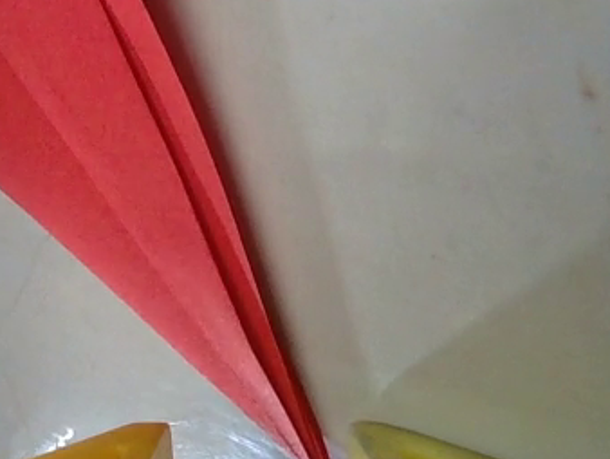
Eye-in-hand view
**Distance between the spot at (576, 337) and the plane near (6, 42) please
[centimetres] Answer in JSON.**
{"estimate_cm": 8.6}

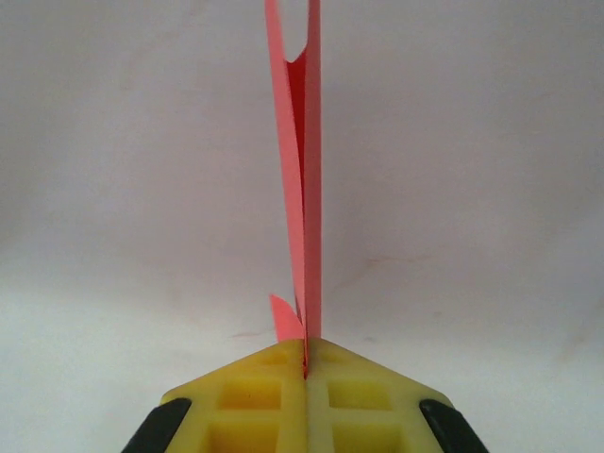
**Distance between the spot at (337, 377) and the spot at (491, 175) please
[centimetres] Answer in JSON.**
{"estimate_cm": 15.2}

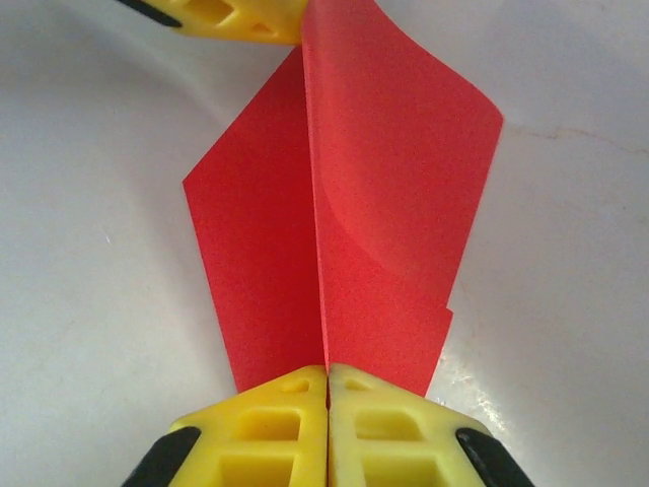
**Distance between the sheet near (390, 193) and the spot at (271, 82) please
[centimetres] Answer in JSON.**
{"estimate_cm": 6.8}

